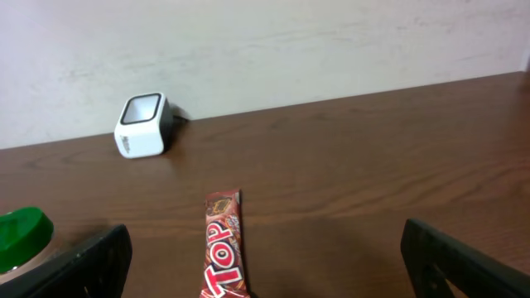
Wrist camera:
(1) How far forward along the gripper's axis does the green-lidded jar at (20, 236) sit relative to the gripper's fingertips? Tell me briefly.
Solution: About 0.115 m.
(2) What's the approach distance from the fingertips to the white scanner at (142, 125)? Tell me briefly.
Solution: Something like 0.380 m.
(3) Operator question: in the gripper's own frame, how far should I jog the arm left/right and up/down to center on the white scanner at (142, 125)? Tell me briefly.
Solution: You'd move 0.218 m left and 0.092 m down.
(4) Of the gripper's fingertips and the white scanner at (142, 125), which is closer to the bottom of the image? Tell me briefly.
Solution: The gripper's fingertips are closer to the bottom edge than the white scanner at (142, 125).
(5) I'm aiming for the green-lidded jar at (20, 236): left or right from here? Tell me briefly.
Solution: Going by the photo, left.
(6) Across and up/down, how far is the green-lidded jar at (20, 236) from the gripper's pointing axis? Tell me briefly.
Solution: The gripper should go 0.222 m left and 0.104 m down.
